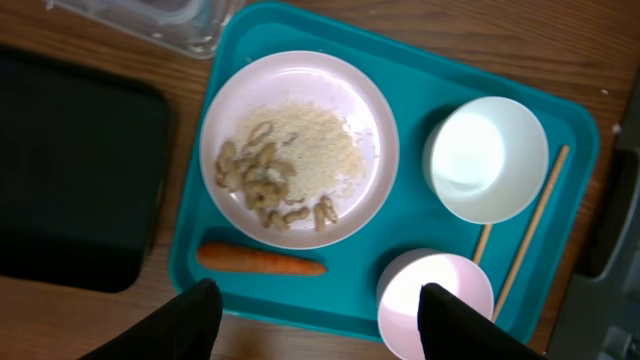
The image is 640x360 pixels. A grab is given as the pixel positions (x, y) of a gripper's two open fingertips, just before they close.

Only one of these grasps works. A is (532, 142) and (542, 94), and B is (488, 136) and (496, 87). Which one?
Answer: B

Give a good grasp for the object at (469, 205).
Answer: [[472, 162], [484, 89]]

